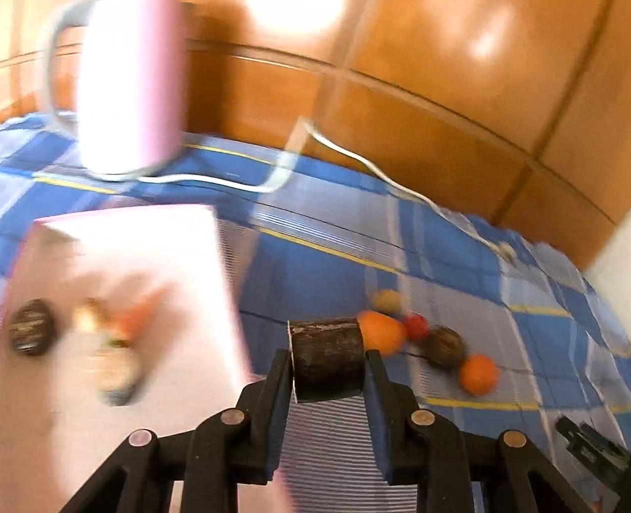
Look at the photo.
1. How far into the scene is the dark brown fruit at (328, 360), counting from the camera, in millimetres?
111
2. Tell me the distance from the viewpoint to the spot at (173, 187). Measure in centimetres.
33.1
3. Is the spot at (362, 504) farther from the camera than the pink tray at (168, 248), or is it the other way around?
pink tray at (168, 248)
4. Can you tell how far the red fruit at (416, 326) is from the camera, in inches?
10.3
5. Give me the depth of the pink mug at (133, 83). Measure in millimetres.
254
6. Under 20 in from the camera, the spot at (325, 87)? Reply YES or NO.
YES.
